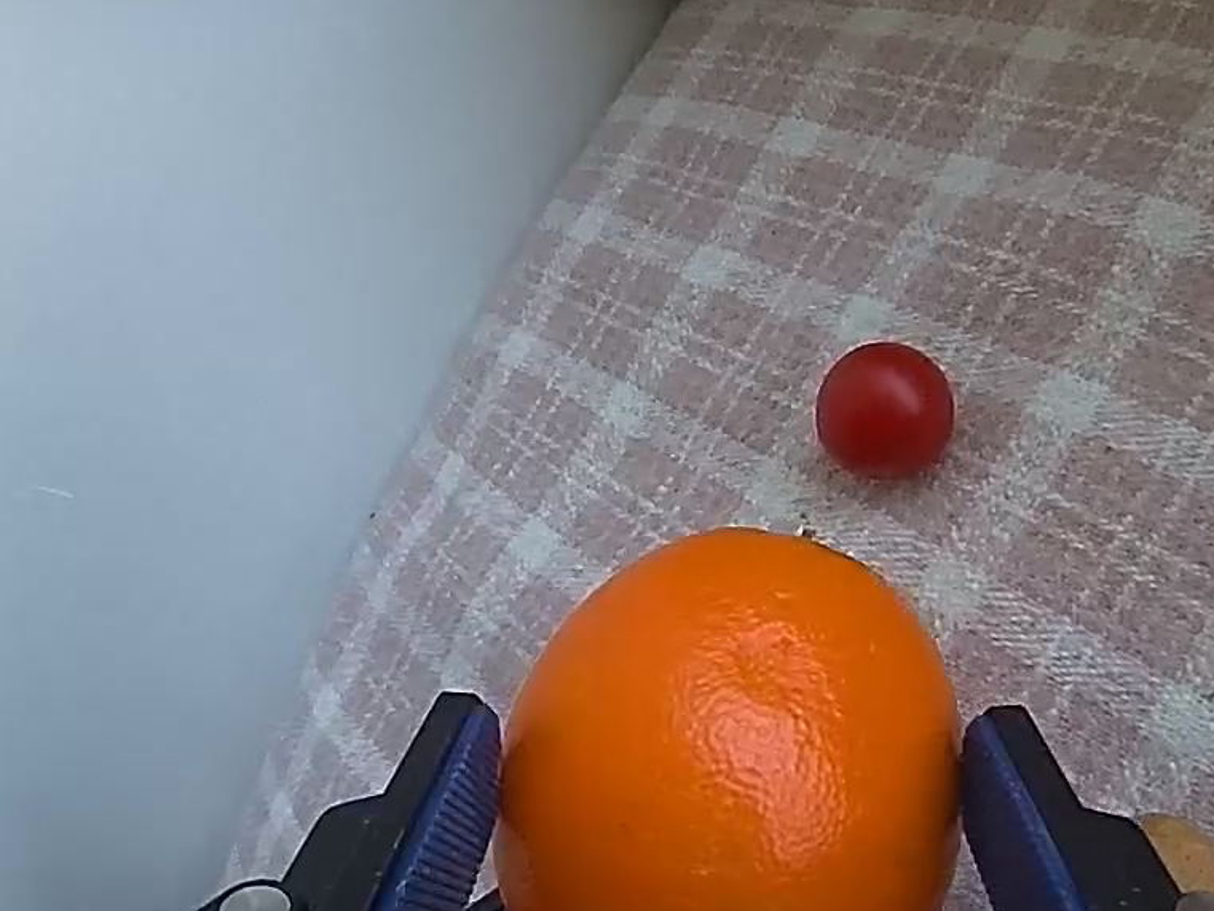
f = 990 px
For a two-finger grasp, how wide is the red tomato located at 887,404, in m? -> About 0.025 metres.
